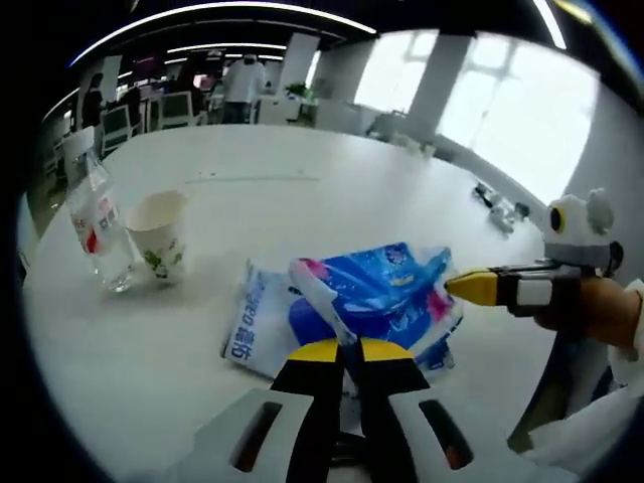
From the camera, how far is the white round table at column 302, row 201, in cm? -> ~37.0 centimeters
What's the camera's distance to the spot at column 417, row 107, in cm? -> ~249.6 centimeters
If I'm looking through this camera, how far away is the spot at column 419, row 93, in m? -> ~2.385 meters
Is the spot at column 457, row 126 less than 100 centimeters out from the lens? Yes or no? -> No
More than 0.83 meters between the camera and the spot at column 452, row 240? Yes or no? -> No
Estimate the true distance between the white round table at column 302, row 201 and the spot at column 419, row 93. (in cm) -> ~319.8 centimeters
